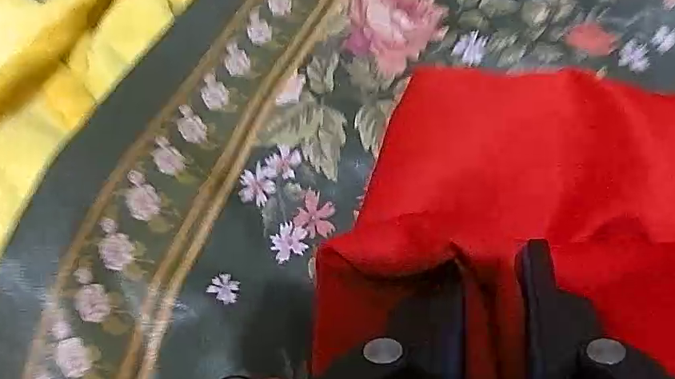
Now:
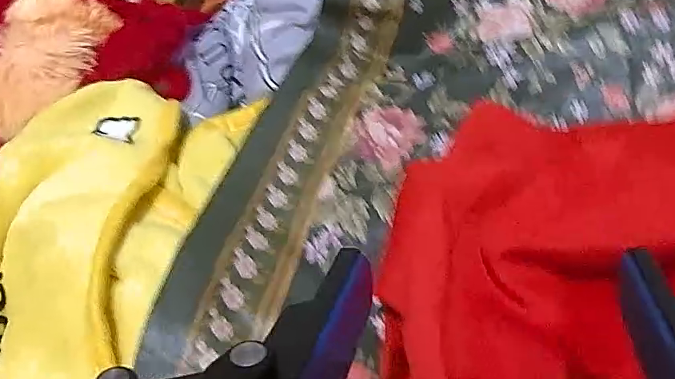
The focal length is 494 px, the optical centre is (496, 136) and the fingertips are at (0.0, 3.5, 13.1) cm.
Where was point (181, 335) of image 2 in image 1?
[35, 305]
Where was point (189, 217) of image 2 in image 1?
[80, 112]
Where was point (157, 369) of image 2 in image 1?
[1, 356]
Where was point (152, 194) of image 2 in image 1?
[44, 73]
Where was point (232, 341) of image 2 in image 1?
[106, 323]
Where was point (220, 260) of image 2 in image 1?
[108, 186]
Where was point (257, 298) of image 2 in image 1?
[156, 256]
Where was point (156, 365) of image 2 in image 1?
[0, 349]
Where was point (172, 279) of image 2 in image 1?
[33, 209]
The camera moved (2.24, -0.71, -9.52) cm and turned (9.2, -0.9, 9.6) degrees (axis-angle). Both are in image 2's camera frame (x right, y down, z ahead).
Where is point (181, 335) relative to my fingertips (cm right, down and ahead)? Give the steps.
In image 1: (35, 305)
Lens distortion: too large to triangulate
Depth by eye ≈ 17.2 cm
Right of the camera ≈ -13.9 cm
Down from the camera ≈ 8.8 cm
Offset = (right, down, depth) − fingertips = (-13.9, 8.8, 17.2) − (0.0, 3.5, 13.1) = (-13.9, 5.3, 4.1) cm
Is that point where the fingertips would close? no
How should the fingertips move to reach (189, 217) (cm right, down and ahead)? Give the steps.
In image 1: (80, 112)
Lens distortion: too large to triangulate
Depth by eye ≈ 22.2 cm
Right of the camera ≈ -16.3 cm
Down from the camera ≈ 4.3 cm
Offset = (right, down, depth) − fingertips = (-16.3, 4.3, 22.2) − (0.0, 3.5, 13.1) = (-16.3, 0.8, 9.1) cm
Is that point where the fingertips would close? no
